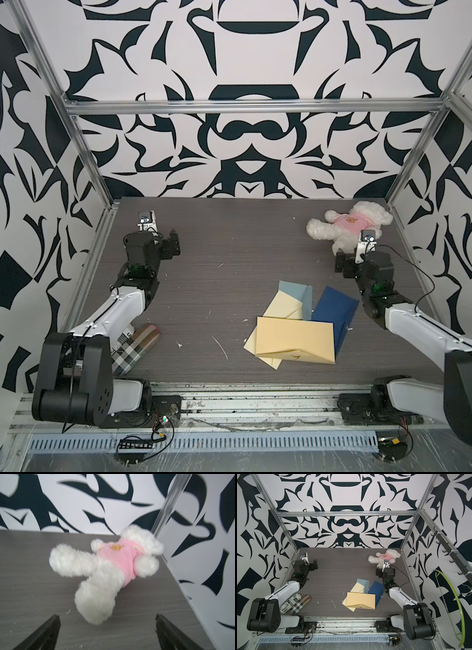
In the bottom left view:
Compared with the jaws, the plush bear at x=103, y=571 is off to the left.
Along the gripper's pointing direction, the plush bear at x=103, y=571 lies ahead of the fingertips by 11.0 cm.
